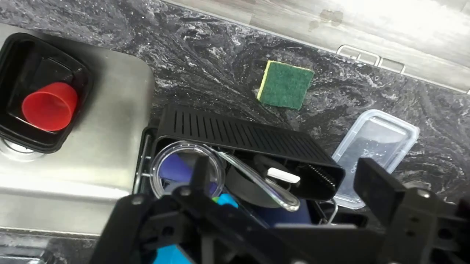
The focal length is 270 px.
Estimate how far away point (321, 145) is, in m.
0.539
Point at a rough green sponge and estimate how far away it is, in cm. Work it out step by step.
Position in the image: (286, 86)
Edge pixels: (262, 80), (306, 92)
Size in pixels = √((306 - 262)² + (92 - 80)²) = 46 px
Physical size ≈ 8.1 cm
Depth = focal length × physical size / size in pixels = 270 × 8.1 / 46 = 47.5 cm
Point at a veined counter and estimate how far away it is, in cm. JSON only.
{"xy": [209, 77], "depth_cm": 44.4}
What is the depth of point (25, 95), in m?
0.549
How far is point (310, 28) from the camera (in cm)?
44.7
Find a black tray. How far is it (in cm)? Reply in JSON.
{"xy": [36, 69], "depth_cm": 52.8}
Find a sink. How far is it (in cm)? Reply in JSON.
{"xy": [117, 95], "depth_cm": 57.6}
